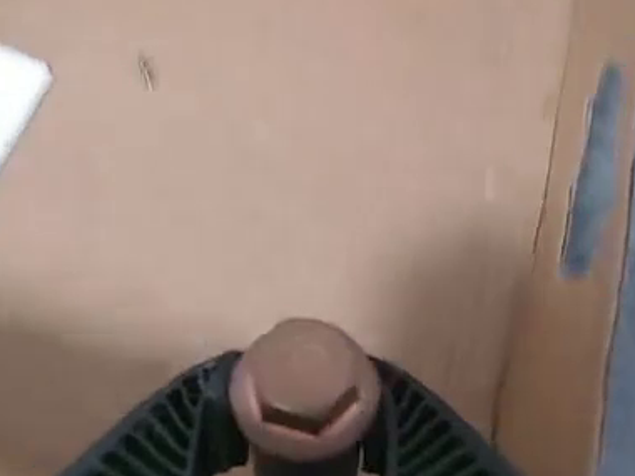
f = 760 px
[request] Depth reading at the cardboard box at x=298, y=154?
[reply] 19.8 centimeters, roughly.
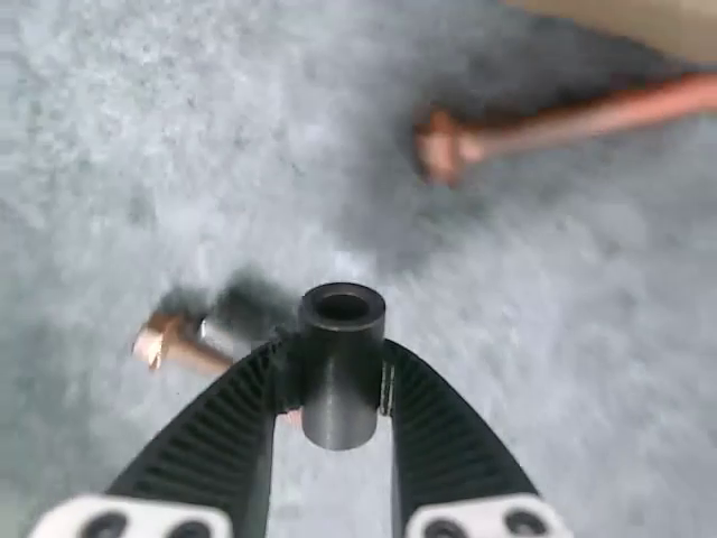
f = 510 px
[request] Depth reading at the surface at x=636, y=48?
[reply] 12.0 centimeters, roughly.
